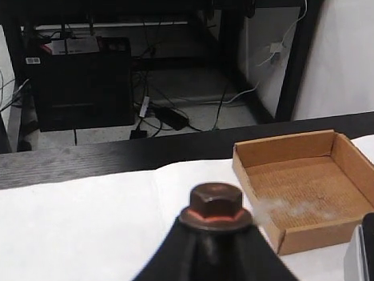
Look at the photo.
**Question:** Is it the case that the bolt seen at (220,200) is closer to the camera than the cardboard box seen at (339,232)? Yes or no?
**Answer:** yes

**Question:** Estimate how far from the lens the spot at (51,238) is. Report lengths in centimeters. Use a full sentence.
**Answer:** Looking through the camera, the spot at (51,238) is about 43.7 centimeters away.

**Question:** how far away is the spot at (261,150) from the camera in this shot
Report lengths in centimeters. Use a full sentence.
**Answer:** Looking through the camera, the spot at (261,150) is about 52.9 centimeters away.

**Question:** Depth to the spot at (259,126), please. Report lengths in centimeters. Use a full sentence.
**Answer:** In camera coordinates, the spot at (259,126) has a depth of 62.6 centimeters.

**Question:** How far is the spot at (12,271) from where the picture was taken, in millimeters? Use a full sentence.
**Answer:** The z-distance from the camera to the spot at (12,271) is 404 millimeters.

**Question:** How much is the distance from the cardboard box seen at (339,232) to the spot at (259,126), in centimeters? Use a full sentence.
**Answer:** The direct distance between the cardboard box seen at (339,232) and the spot at (259,126) works out to 24.1 centimeters.

